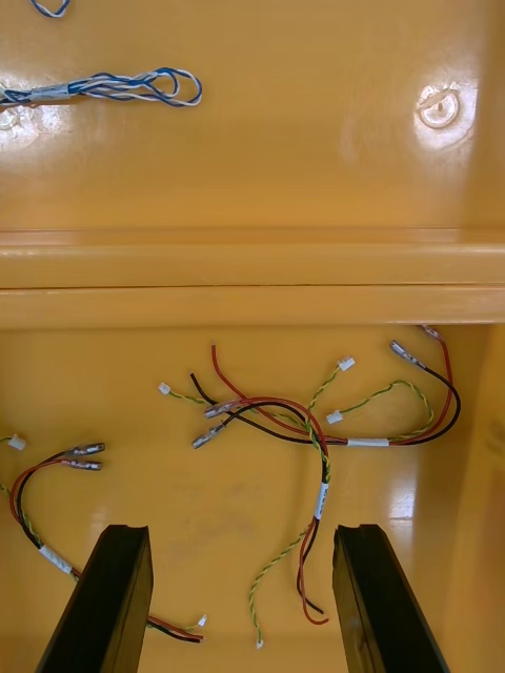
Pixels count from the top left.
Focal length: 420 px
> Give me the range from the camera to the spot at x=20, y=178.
Around 199 mm.
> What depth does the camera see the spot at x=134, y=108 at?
Around 191 mm.
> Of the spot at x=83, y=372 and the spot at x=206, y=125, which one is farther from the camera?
The spot at x=83, y=372.
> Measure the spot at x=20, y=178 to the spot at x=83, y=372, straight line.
Around 102 mm.
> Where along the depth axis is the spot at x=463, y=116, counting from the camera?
Around 195 mm.
